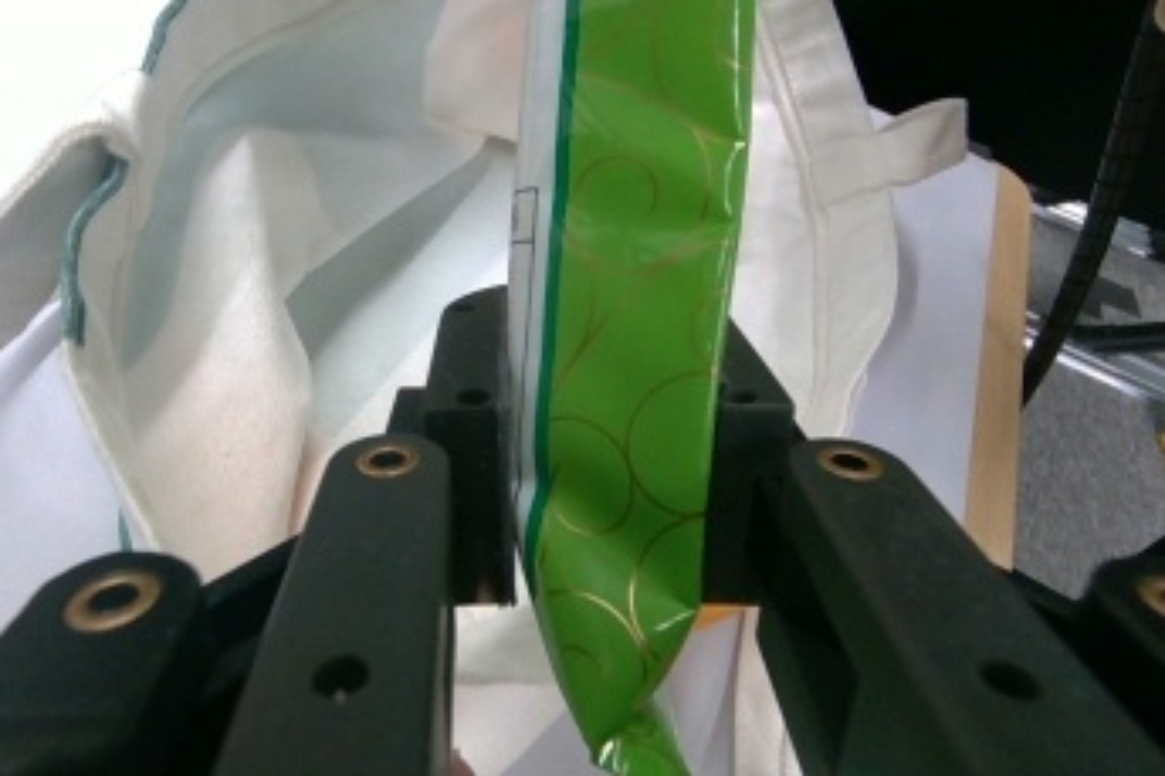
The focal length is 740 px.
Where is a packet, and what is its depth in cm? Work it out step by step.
Location: (641, 303)
Opposite edges: (513, 358), (716, 370)
Apparent size = sqrt((716 - 513)^2 + (370 - 358)^2) = 203 px
Real size: about 2.3 cm
Distance from the camera = focal length * real size / apparent size = 740 * 2.3 / 203 = 8.4 cm
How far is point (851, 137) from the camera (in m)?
0.280
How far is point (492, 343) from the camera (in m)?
0.102
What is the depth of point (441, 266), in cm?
29.9
